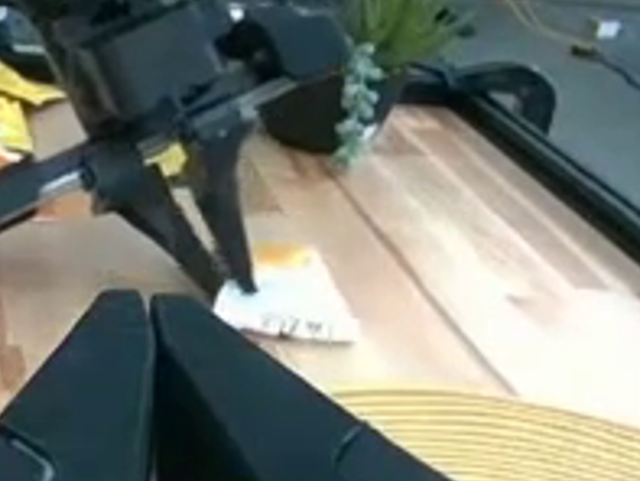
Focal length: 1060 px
How far back from the lens is the surface at (566, 79)? The surface at (566, 79) lies at roughly 162 in from the camera.
Distance from camera: which is greater, the surface at (514, 37) or the surface at (281, 34)? Of the surface at (514, 37) and the surface at (281, 34), the one with the larger depth is the surface at (514, 37).
From where the camera is, is the surface at (570, 4) the more distant one compared to the surface at (144, 437)? yes
Quick one: depth of the surface at (449, 27)? From the look of it, the surface at (449, 27) is 27 in from the camera.
At what distance from the camera does the surface at (472, 388) appear? The surface at (472, 388) is at a depth of 19 in.
